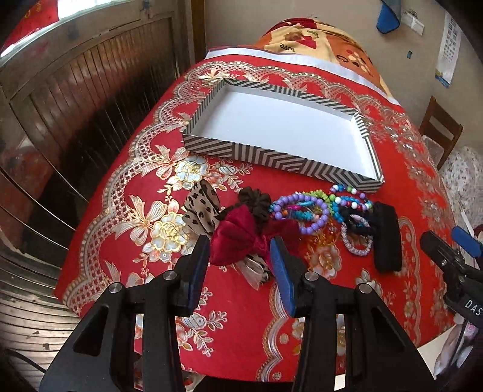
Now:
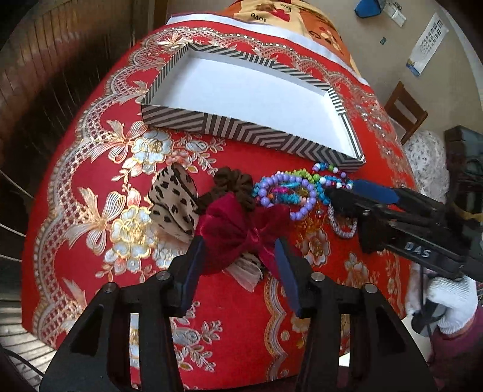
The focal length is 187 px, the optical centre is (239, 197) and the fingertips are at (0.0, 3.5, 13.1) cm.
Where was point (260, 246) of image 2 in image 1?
[266, 251]
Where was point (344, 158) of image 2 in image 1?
[361, 179]
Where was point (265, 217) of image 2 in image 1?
[276, 228]
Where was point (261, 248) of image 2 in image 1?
[267, 252]
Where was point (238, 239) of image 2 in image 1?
[246, 243]
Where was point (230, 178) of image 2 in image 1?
[251, 196]
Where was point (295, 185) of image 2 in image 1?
[309, 204]
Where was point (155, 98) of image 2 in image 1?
[195, 129]
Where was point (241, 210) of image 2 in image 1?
[253, 220]
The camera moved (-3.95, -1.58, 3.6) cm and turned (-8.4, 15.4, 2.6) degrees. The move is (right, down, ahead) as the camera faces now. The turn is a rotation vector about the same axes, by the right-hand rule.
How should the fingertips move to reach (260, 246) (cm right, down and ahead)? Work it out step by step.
In image 1: (266, 251)
Lens distortion: small
Corrected for the turn = (266, 251) rotated by (8.4, -15.4, -2.6) degrees = (217, 222)
Disparity in x = 217 - 260 = -43 px
Pixels from centre = 217 - 239 = -22 px
Depth = (focal length * move right - pixels from centre * move ahead) / disparity = (187 * (-3.95) - (-22) * 3.6) / (-43) = (-738.65 - (-79.2)) / (-43) = -659.45 / (-43) = 15.3 cm
Right of the camera = (x - centre x) * depth / focal length = (260 - 239) * 15.3 / 187 = 1.7 cm
Down from the camera = (y - centre y) * depth / focal length = (246 - 197) * 15.3 / 187 = 4.0 cm
Offset = (right, down, depth) - fingertips = (1.7, 4.0, 15.3) - (0.0, 3.5, 13.1) = (1.7, 0.5, 2.2) cm
Between the fingers? no
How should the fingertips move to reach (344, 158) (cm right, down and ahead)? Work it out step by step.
In image 1: (361, 179)
Lens distortion: too large to triangulate
Estimated depth ~ 23.8 cm
Right of the camera ~ 15.4 cm
Down from the camera ~ -5.8 cm
Offset = (right, down, depth) - fingertips = (15.4, -5.8, 23.8) - (0.0, 3.5, 13.1) = (15.4, -9.3, 10.7) cm
Between the fingers? no
